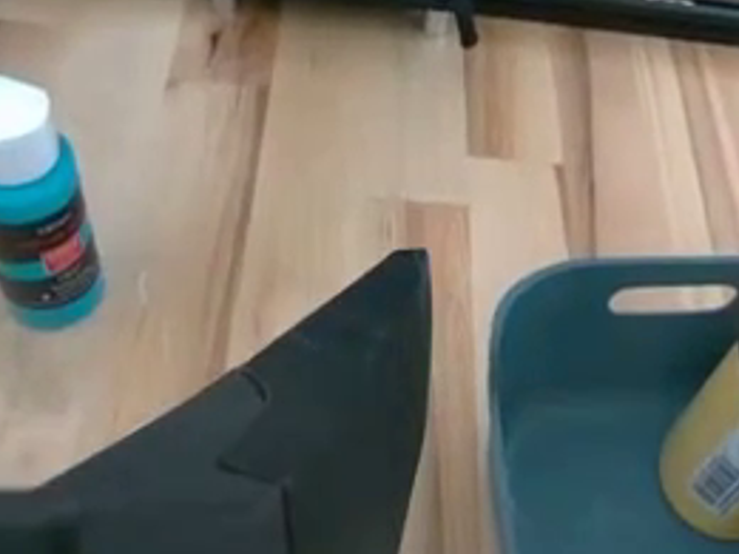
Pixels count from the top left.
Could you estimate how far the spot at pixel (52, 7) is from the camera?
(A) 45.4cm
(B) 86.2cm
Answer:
(A)
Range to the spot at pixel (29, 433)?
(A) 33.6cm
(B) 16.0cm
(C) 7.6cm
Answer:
(A)
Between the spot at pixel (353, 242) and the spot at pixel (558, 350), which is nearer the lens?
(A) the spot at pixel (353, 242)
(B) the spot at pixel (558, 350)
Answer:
(B)
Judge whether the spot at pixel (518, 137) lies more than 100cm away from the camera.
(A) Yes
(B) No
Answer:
(B)
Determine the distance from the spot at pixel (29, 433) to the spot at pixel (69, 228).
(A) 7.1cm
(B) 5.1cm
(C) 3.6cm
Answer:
(A)
